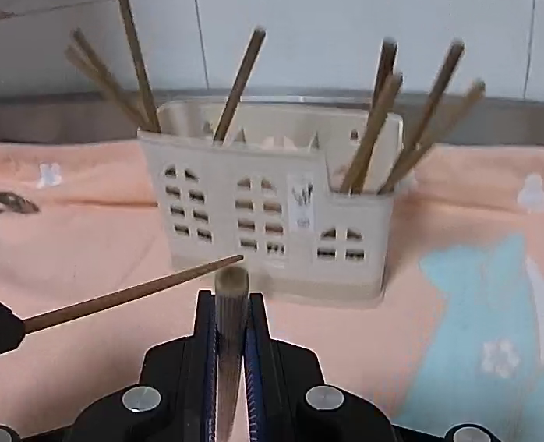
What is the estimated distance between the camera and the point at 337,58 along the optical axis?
1.461 feet

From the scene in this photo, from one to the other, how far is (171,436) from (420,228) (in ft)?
1.392

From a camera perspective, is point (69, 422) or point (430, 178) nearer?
point (69, 422)

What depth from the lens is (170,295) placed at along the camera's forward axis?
410 millimetres

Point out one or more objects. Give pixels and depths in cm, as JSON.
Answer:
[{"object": "holder", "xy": [271, 232], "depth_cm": 36.6}]

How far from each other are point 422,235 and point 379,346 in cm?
14.2

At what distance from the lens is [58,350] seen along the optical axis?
0.359m

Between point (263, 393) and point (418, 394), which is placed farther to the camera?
point (418, 394)

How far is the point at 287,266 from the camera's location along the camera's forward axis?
0.381m

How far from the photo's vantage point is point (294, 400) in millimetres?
87

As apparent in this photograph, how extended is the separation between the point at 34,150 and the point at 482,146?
0.515 meters

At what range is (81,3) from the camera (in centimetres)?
45.0

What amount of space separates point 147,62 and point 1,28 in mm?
204

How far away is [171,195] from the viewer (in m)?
0.379

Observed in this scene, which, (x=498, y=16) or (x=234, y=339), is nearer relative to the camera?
(x=234, y=339)

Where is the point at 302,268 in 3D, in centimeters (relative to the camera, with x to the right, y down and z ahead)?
(2.5, 3.8, 38.0)

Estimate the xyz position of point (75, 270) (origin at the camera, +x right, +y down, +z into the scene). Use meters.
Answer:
(-0.188, 0.050, 0.436)

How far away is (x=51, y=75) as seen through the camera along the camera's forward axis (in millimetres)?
513
